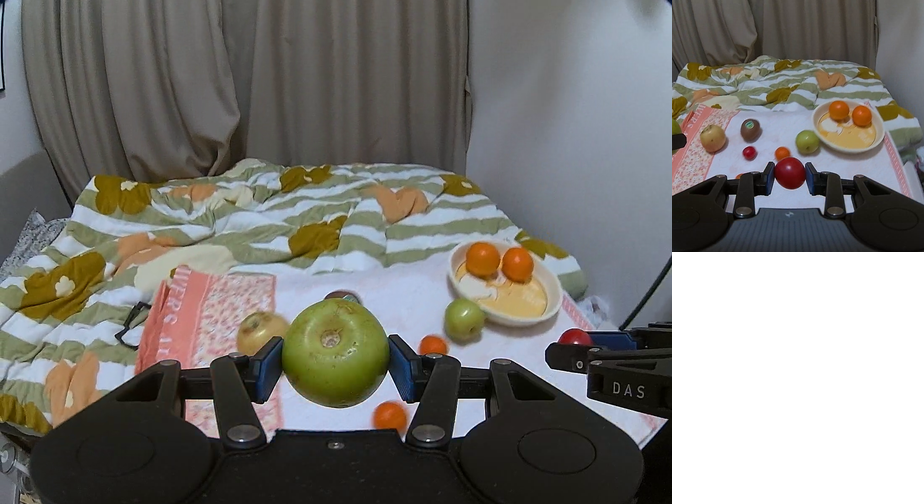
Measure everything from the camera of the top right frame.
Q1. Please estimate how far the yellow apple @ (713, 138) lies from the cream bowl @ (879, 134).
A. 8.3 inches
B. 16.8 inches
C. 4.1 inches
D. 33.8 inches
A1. B. 16.8 inches

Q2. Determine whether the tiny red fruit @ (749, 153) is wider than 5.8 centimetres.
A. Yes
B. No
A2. B. No

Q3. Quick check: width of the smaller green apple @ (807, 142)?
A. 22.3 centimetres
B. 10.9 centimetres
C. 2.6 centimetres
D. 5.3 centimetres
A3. D. 5.3 centimetres

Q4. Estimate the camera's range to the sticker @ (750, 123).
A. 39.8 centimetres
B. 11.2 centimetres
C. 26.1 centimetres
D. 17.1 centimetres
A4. A. 39.8 centimetres

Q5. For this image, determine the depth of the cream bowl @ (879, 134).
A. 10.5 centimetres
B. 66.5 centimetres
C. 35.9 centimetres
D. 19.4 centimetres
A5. C. 35.9 centimetres

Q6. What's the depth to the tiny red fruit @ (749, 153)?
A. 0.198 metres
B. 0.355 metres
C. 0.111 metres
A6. B. 0.355 metres

